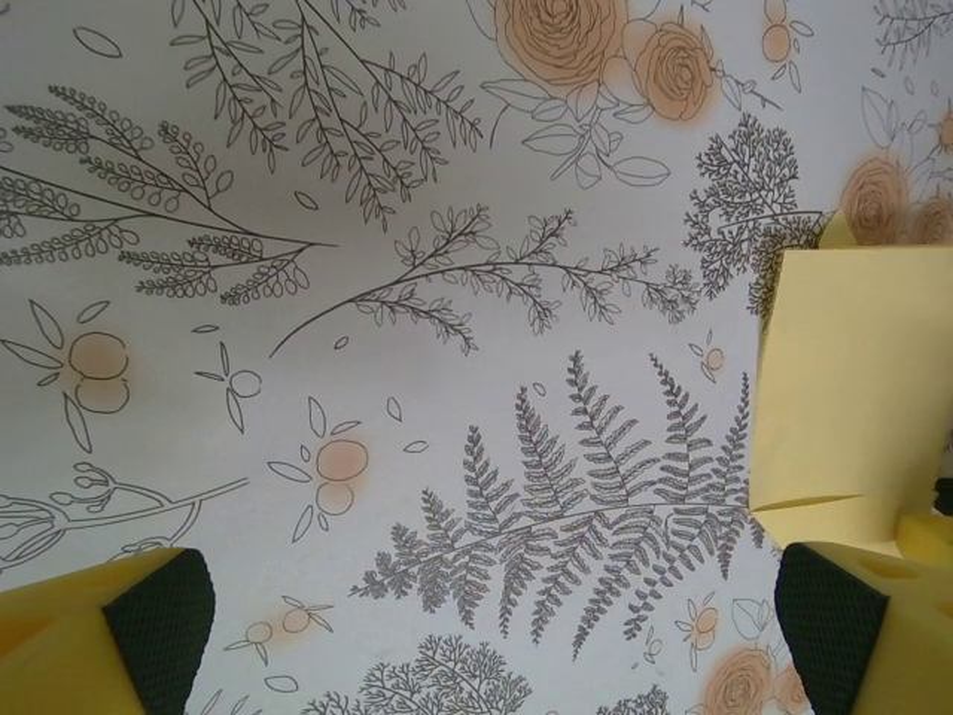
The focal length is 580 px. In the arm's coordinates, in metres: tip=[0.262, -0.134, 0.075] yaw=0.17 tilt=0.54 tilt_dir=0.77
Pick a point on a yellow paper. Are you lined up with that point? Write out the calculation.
Yellow paper: at (855, 380)
Spot straight below the gripper: (381, 458)
Gap right in the picture ≈ 0.180 m
Gap up in the picture ≈ 0.004 m
Picture right, in the arm's axes = (cos(yaw), sin(yaw)) = (cos(0.17), sin(0.17)) = (0.986, 0.169)
Picture up, in the arm's axes = (-sin(yaw), cos(yaw)) = (-0.169, 0.986)
Move = gap right × picture right + gap up × picture up = 0.180 × (0.986, 0.169) + 0.004 × (-0.169, 0.986) = (0.177, 0.034) m
Target = tip + move = (0.262, -0.134) + (0.177, 0.034) = (0.439, -0.100) m
Length of the move = √(0.177² + 0.034²) = 0.180 m
Lined up (within 0.02 m)? 0.180 ≥ 0.02, so no
